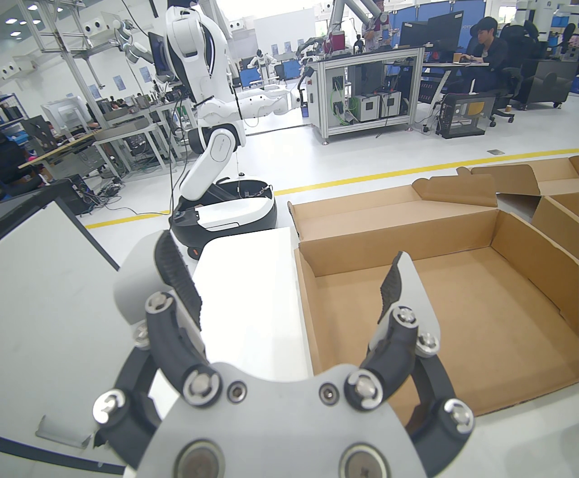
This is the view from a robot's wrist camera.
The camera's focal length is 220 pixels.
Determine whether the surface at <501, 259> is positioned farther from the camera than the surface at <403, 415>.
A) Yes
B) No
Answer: A
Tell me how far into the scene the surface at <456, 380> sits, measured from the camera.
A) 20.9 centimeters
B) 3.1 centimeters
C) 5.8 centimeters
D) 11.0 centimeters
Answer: A
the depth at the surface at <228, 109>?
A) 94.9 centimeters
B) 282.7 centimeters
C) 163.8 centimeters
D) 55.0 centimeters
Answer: A
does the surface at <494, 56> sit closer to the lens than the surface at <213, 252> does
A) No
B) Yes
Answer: A
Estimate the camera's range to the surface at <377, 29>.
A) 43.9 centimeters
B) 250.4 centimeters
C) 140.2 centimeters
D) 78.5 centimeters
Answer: B
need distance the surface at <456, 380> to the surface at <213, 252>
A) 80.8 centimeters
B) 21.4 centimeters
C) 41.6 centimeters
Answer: C
